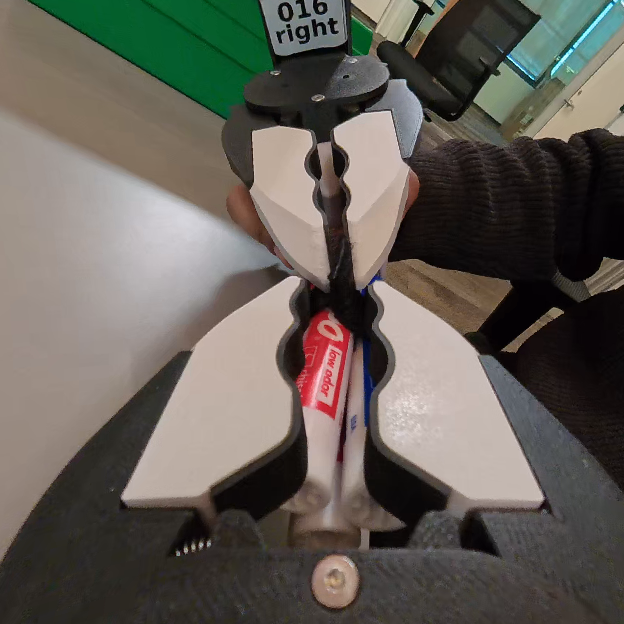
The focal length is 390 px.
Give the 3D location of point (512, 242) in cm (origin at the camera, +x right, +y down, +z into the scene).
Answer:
(16.9, -5.9, 31.8)

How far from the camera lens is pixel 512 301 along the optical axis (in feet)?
1.51

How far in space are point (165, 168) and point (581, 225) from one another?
32.7 cm

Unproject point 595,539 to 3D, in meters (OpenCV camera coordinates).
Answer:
(0.042, 0.034, 0.055)

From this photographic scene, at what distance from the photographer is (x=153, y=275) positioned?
222mm

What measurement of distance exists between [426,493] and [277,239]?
0.10 m

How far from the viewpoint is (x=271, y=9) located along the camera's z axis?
0.19 meters

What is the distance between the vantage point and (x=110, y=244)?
0.722ft

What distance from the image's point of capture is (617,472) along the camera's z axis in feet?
0.76

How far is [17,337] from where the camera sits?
6.65 inches

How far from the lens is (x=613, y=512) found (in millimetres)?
58

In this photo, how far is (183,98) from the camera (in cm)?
35.6

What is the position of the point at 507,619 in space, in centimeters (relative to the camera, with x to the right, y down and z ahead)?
(2.3, 3.6, 4.5)

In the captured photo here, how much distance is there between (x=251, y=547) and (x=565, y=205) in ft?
1.16

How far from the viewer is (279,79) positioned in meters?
0.20

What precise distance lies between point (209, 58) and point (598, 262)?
0.38 metres

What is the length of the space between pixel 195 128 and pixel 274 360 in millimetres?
305
